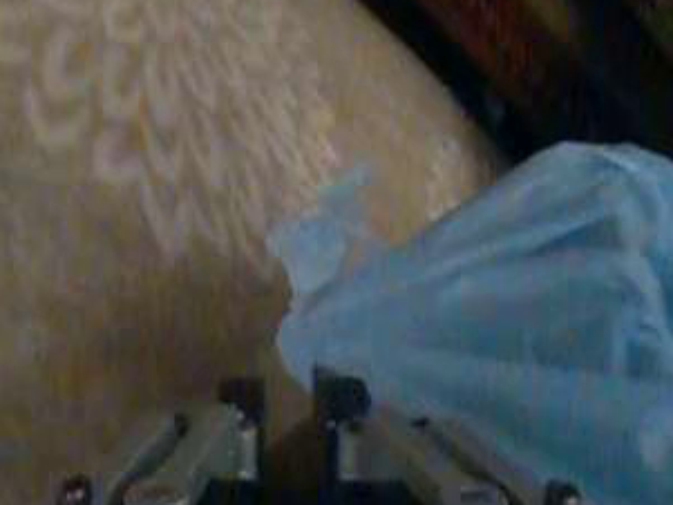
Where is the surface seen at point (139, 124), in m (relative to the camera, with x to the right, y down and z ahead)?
(-0.145, -0.071, 0.518)

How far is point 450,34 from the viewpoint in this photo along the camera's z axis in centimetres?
94.8

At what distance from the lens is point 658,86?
3.663 feet

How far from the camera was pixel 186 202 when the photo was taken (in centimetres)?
52.5

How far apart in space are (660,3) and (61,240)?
2.415ft

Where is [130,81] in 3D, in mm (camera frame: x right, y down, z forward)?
(-154, -96, 527)

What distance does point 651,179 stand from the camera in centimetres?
26.7

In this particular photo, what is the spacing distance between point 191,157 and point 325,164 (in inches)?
7.51

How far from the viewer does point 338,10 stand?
90.9 cm

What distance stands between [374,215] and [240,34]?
0.194m

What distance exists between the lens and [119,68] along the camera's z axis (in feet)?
1.716

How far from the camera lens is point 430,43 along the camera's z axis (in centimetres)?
113.6

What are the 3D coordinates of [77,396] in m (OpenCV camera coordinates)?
(-0.140, 0.058, 0.386)

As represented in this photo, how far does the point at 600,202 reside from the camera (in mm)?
250

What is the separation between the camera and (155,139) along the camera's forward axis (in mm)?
524
